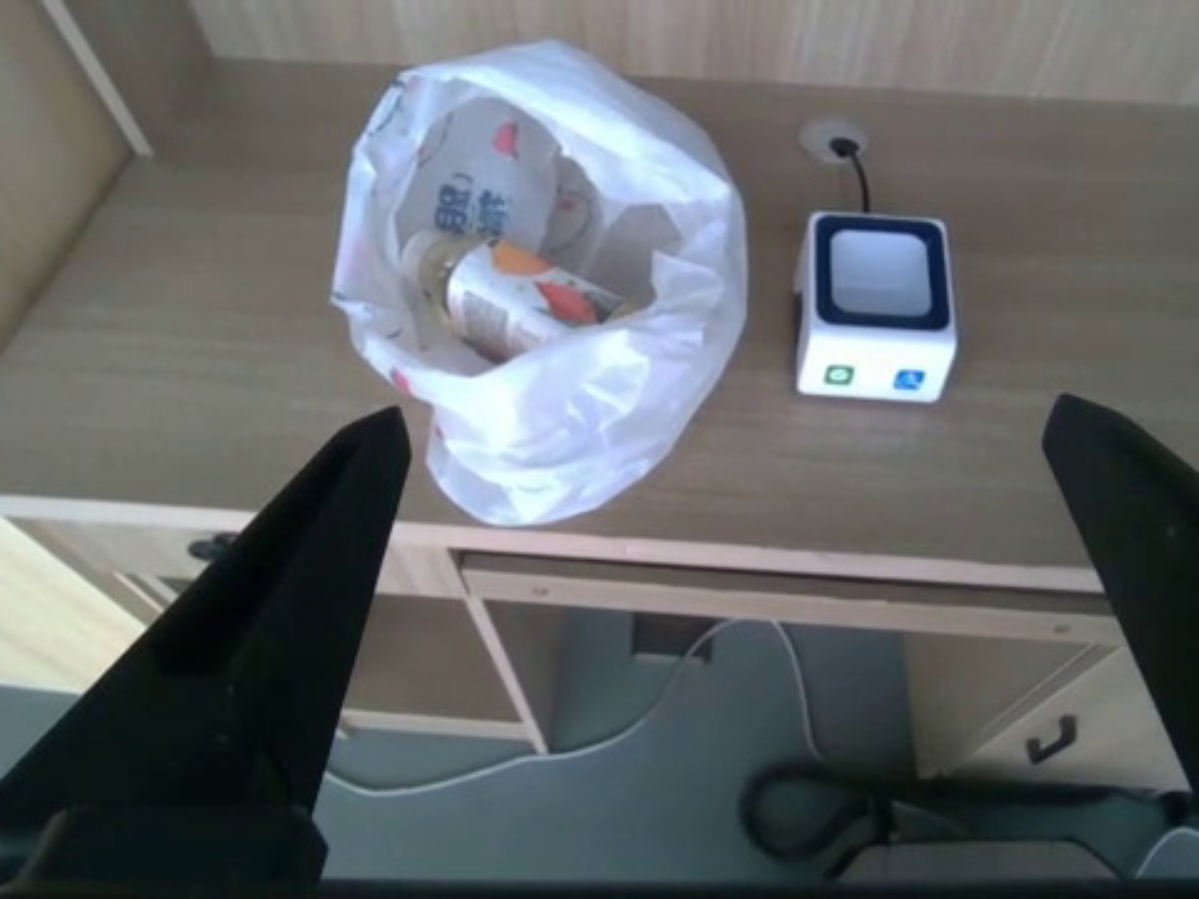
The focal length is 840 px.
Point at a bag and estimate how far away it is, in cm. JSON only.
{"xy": [523, 151], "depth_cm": 60.7}
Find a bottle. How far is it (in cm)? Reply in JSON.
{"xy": [505, 298], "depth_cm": 52.2}
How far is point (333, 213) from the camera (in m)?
0.657
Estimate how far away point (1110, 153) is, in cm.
70.6
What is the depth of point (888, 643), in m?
1.207
